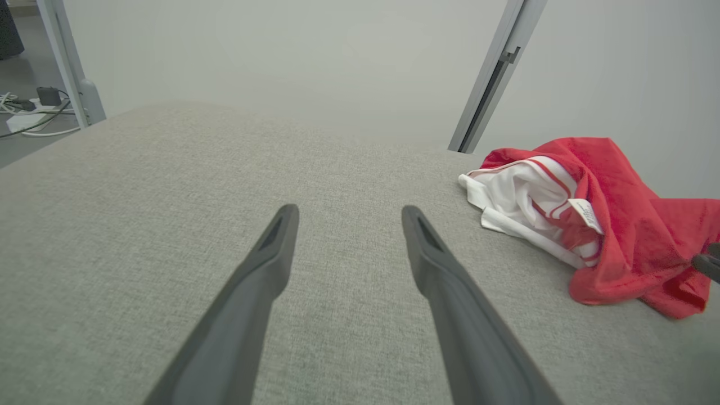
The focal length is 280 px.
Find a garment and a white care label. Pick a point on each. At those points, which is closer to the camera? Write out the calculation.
Garment: pixel (561, 194), depth ≈ 23.3 cm
White care label: pixel (581, 204), depth ≈ 19.8 cm
Compare the depths: 19.8 < 23.3
Closer to the camera: white care label
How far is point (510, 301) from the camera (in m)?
0.196
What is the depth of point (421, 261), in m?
0.081
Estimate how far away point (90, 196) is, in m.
0.215
